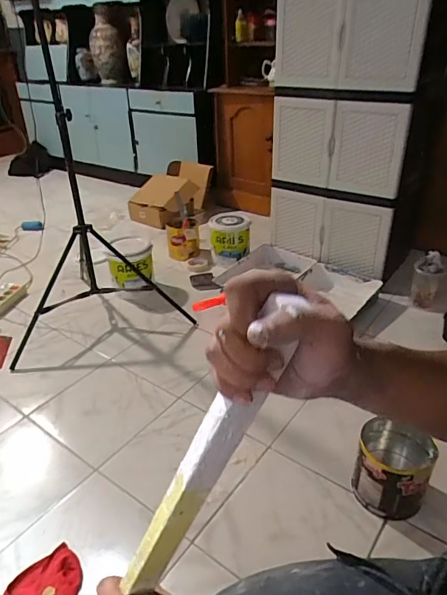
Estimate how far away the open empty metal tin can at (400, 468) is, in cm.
93.4
